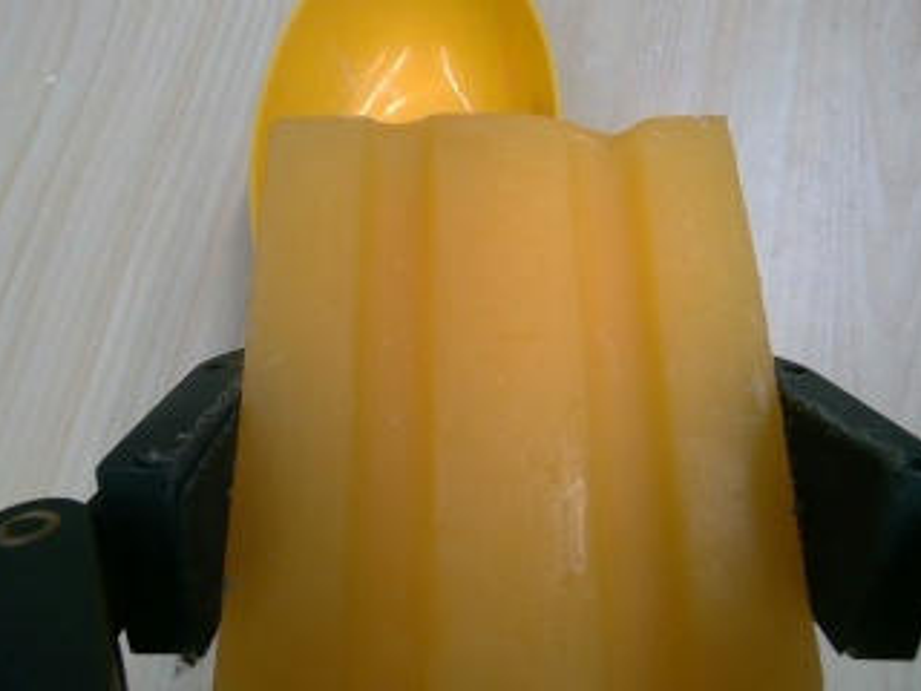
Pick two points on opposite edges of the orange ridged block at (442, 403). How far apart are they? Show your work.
Physical span ≈ 6.5 cm
Opposite edges: (243, 403), (775, 403)
Apparent span = 775 - 243 = 532 px
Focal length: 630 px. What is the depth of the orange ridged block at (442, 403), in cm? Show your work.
Distance from the camera = focal length · physical span / apparent span = 630 · 6.5 / 532 = 7.7 cm
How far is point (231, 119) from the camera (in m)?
0.222
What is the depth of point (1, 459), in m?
0.205
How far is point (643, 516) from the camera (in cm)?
7.3
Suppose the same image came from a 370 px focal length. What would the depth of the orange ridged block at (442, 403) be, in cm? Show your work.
Distance from the camera = focal length · physical span / apparent span = 370 · 6.5 / 532 = 4.5 cm
